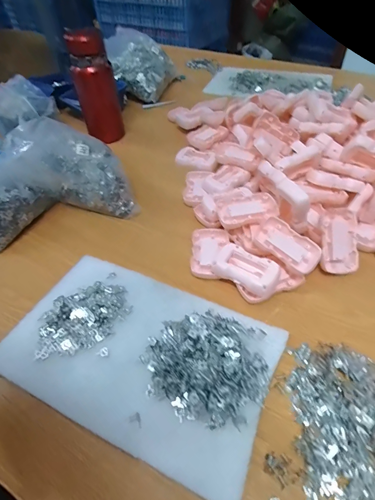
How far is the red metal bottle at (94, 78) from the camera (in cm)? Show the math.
Endpoints: (79, 29), (109, 144)
Physical size ≈ 25.6 cm
Apparent size = √((109 − 79)² + (144 − 29)²) = 119 px
Focal length ≈ 310 px
Depth = focal length × physical size ÷ apparent size = 310 × 25.6 ÷ 119 = 66.7 cm
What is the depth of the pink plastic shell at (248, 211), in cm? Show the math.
Endpoints: (218, 218), (277, 203)
Physical size ≈ 9.1 cm
Apparent size = √((277 − 218)² + (218 − 203)²) = 61 px
Depth = focal length × physical size ÷ apparent size = 310 × 9.1 ÷ 61 = 46.2 cm
